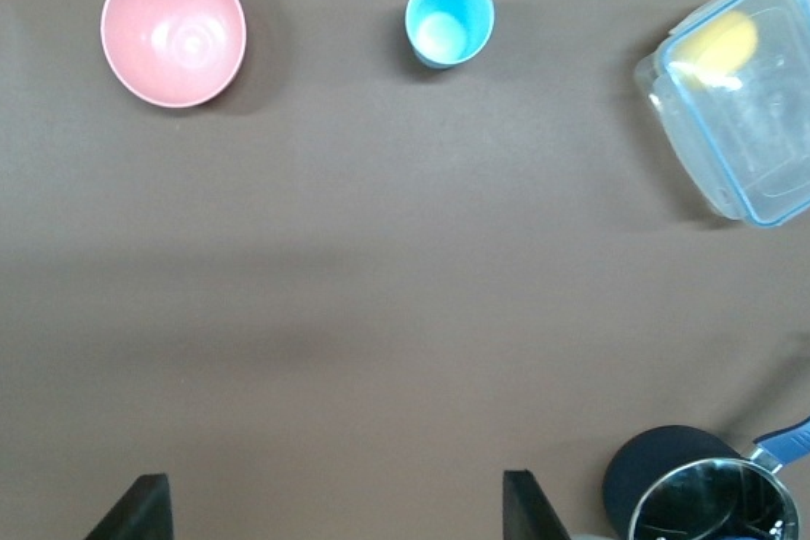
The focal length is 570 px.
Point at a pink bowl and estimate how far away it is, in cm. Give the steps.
Position in the image: (174, 28)
Opposite edges: (101, 30), (245, 30)
Size in the image = 245 - 101 = 144 px
True size ≈ 13.4 cm
Depth = focal length · true size / size in the image = 570 · 13.4 / 144 = 53.0 cm
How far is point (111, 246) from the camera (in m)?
0.61
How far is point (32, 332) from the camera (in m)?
0.63
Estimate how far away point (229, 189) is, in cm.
60.0
